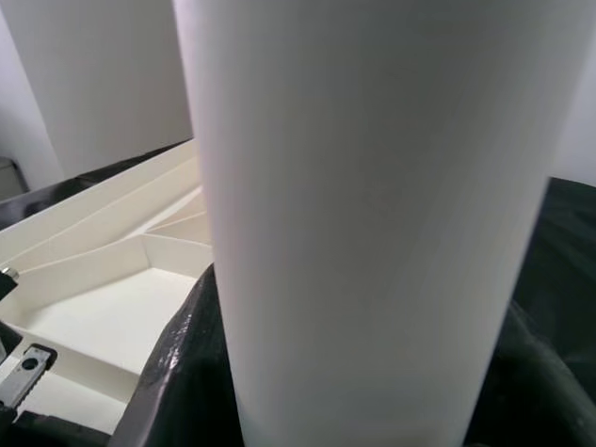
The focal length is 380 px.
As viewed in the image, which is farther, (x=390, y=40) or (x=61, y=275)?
(x=61, y=275)

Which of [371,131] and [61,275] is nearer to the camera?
[371,131]

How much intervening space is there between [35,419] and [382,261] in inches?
8.20

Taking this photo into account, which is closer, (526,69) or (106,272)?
(526,69)

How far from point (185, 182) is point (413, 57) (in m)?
0.411

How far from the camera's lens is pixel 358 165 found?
0.044 metres

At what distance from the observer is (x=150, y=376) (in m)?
0.056

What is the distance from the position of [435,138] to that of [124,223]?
35.0cm

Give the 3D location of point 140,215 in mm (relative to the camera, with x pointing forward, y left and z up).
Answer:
(359, 148, 8)

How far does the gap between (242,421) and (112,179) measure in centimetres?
39.6

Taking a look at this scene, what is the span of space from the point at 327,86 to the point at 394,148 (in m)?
0.010

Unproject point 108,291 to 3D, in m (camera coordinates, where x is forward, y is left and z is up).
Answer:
(0.287, 0.142, -0.051)

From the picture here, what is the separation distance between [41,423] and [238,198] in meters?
0.197

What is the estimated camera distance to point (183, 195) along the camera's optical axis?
401 millimetres

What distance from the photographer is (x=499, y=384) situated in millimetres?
62

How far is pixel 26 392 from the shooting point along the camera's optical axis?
0.182m

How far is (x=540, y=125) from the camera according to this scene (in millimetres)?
45

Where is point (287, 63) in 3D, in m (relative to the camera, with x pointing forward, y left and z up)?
(0.040, 0.001, 0.017)

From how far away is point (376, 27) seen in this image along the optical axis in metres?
0.038

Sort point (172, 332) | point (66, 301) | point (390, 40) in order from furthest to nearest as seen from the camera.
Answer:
point (66, 301), point (172, 332), point (390, 40)

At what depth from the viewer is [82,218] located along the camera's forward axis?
34.9 centimetres

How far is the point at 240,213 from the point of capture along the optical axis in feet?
0.166

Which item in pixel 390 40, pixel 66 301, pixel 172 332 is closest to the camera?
pixel 390 40
